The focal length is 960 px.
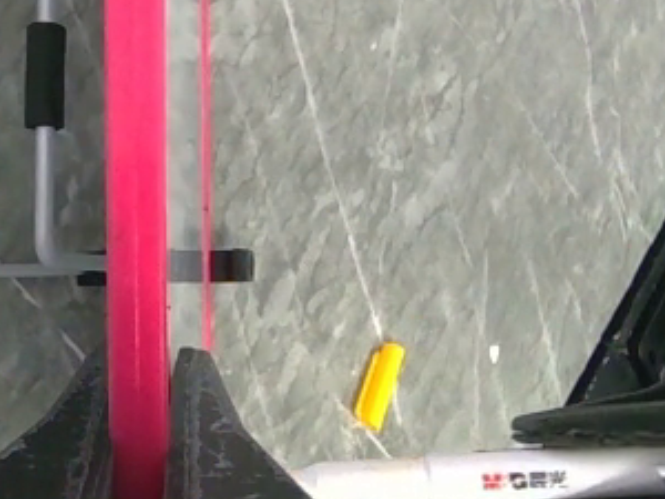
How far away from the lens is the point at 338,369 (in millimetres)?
454

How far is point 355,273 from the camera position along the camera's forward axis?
46.1 centimetres

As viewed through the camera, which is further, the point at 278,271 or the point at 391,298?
the point at 391,298

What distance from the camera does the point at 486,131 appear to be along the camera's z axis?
1.744ft

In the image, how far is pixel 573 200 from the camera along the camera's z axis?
591 millimetres

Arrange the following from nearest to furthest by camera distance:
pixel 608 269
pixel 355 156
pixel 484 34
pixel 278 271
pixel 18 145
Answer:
pixel 18 145 < pixel 278 271 < pixel 355 156 < pixel 484 34 < pixel 608 269

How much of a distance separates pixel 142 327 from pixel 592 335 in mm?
545

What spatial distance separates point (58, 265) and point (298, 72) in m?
0.150

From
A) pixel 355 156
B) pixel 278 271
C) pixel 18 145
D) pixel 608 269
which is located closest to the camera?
pixel 18 145

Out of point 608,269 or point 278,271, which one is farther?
point 608,269

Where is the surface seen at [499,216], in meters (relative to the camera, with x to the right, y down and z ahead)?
(0.089, -0.018, 0.541)

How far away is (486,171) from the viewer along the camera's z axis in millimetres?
532

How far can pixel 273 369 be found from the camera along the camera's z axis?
1.396ft

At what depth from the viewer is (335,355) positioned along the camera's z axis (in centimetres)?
45.4

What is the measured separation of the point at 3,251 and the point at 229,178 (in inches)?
4.28

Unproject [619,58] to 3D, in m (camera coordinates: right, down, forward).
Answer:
(0.176, -0.119, 0.627)

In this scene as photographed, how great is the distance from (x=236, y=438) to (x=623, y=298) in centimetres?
56.5

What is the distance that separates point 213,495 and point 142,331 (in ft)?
0.061

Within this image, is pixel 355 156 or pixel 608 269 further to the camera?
pixel 608 269

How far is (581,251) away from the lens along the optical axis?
59.7 centimetres

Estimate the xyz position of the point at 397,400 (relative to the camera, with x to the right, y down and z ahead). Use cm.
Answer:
(3.1, 7.5, 48.4)

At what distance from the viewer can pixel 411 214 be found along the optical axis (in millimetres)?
490

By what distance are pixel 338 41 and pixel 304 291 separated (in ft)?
0.387
